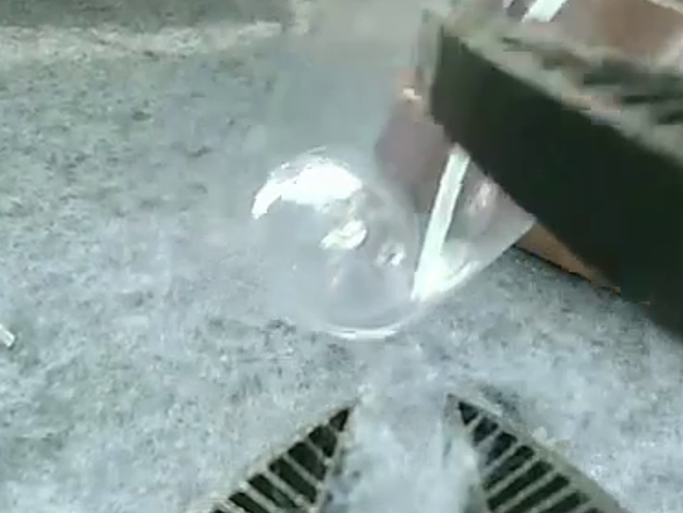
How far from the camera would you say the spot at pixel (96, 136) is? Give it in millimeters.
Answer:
303 millimeters.
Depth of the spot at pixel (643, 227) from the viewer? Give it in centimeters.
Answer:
7.3 centimeters.
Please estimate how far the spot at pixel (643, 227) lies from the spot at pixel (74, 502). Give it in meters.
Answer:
0.172 meters.
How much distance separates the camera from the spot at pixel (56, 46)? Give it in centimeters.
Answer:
33.7 centimeters.
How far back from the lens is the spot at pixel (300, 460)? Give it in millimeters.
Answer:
120 millimeters.
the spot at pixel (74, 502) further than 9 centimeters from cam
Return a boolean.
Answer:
True
